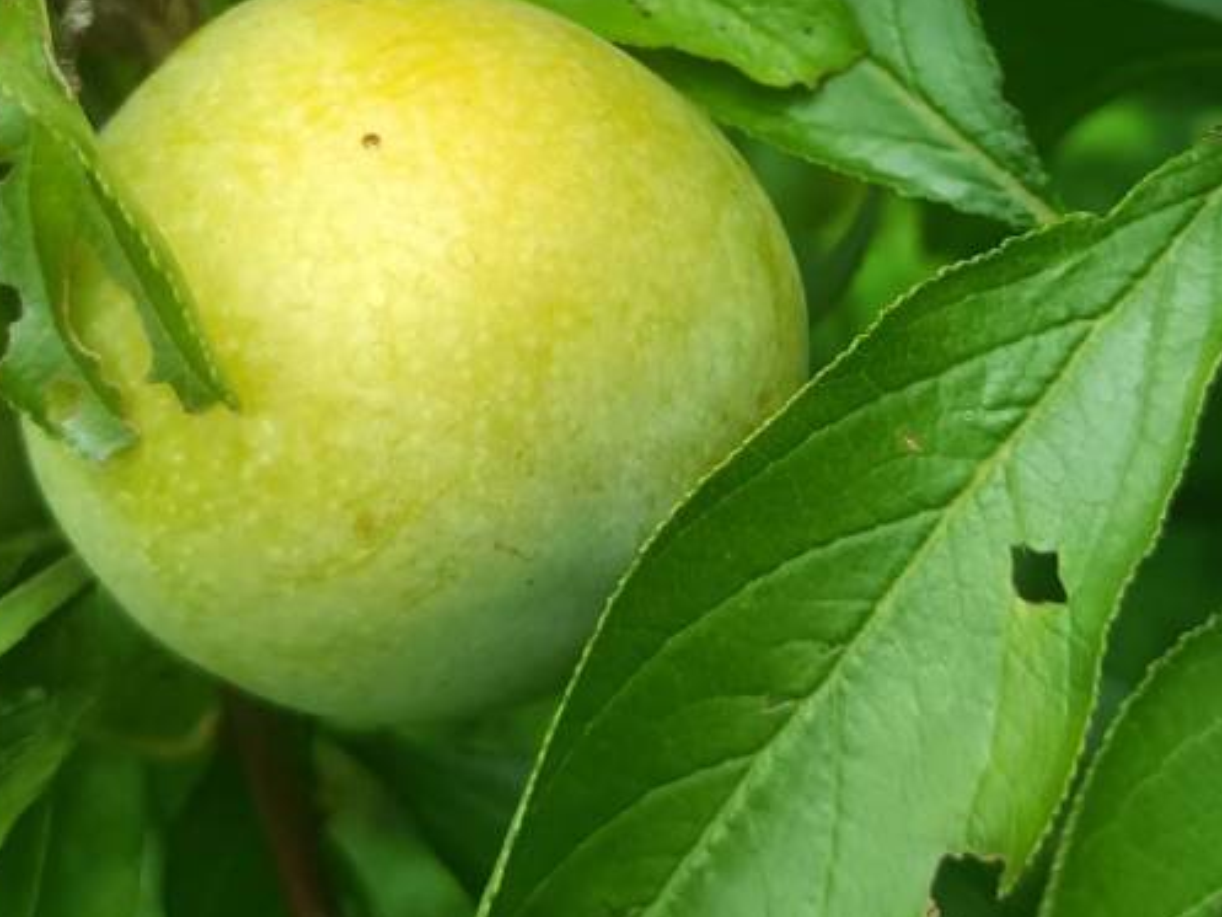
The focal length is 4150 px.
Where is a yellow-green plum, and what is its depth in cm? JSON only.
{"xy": [419, 340], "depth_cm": 26.3}
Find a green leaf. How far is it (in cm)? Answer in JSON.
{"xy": [819, 731], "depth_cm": 26.0}
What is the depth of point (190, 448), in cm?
26.5
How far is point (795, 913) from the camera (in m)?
0.256
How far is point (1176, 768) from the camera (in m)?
0.260
